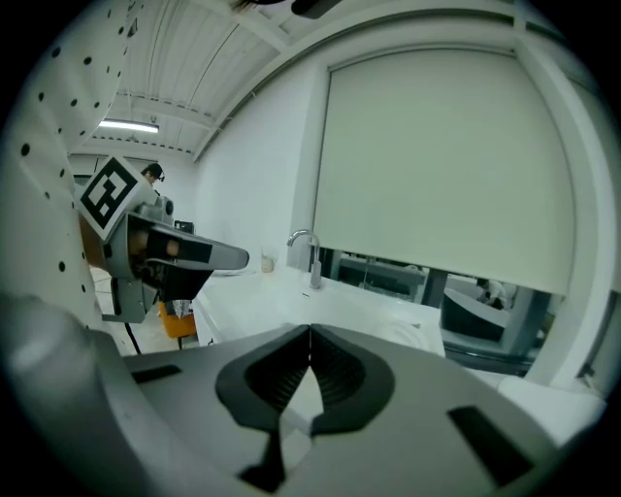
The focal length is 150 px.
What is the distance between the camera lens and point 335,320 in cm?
43.4

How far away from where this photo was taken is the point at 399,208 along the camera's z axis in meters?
0.622

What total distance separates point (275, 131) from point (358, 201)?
860mm

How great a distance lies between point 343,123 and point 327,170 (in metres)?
0.344

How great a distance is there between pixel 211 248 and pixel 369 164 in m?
0.835

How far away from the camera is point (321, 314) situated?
46.8 cm

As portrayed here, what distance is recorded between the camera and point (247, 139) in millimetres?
1236

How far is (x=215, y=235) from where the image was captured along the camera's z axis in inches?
63.54

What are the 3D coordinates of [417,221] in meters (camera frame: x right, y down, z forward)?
(0.484, -0.109, 0.572)

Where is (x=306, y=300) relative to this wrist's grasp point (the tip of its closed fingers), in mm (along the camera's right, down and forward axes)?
(-11, 163, 452)

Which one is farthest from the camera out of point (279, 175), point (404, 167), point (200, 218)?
point (200, 218)

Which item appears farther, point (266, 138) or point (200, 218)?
point (200, 218)

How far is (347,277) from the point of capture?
4.357 ft

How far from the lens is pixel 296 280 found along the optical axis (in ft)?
2.315

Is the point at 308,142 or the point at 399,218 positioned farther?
the point at 308,142

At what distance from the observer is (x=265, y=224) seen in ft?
3.145

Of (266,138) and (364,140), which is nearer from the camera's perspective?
(364,140)

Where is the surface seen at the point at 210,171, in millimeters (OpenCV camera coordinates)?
(-1726, -1279, 2059)

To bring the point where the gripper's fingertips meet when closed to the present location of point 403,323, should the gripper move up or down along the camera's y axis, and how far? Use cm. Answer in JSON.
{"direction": "down", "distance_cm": 12.1}

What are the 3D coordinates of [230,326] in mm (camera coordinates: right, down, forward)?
(-193, 194, 299)

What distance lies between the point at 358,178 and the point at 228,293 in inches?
32.94

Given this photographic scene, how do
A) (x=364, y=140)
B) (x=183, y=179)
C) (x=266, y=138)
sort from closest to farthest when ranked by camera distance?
(x=364, y=140) → (x=266, y=138) → (x=183, y=179)

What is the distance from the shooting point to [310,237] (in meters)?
0.955

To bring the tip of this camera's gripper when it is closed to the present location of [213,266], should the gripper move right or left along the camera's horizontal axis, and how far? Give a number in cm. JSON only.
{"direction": "left", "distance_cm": 8.8}

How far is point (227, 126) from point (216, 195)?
1.318 metres

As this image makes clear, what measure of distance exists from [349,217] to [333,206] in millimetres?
130

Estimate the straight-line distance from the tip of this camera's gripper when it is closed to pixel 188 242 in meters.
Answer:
0.120
